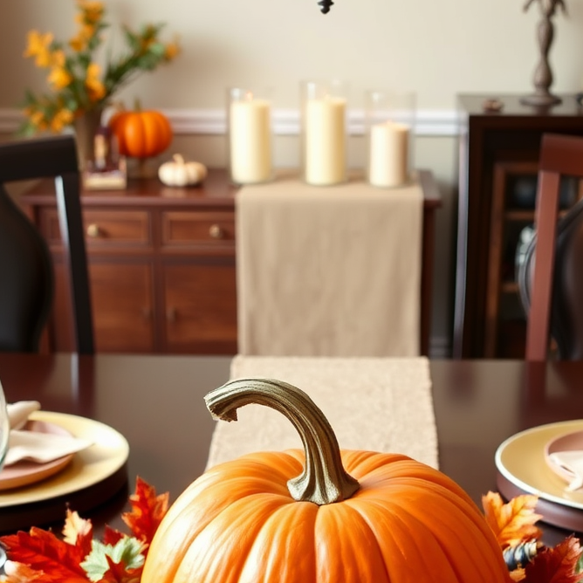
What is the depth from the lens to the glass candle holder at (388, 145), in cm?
332.4
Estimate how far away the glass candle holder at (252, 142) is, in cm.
334.4
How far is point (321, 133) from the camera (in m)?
3.33
